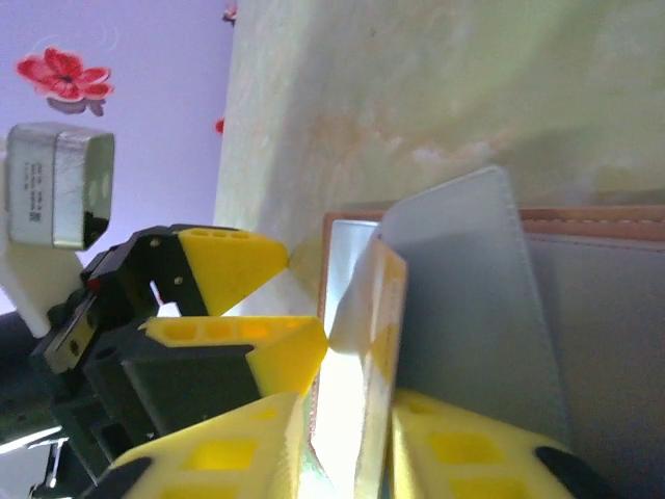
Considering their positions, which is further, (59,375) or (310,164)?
(310,164)

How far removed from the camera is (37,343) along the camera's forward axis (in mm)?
155

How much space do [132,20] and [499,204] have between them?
695 mm

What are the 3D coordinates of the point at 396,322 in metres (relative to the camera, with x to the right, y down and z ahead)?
(0.013, 0.015, 0.084)

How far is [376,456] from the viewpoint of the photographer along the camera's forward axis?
84mm

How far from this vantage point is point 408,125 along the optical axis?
134mm

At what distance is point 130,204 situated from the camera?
2.123 feet

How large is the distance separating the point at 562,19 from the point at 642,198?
4.3 centimetres

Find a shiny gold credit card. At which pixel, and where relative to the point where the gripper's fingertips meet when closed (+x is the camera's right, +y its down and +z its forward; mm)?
[382,312], offset (9, -22, 3)

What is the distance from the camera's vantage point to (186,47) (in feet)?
2.074

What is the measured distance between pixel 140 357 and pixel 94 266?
102 mm

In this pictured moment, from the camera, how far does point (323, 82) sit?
213 mm

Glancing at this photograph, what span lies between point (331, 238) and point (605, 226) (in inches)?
4.69

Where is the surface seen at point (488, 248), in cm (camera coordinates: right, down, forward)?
(3.4, 0.0, 8.9)

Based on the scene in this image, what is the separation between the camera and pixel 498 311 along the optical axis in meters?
0.085

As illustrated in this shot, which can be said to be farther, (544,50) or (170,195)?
(170,195)

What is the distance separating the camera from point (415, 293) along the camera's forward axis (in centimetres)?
10.7

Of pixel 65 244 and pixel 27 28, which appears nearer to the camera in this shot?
pixel 65 244
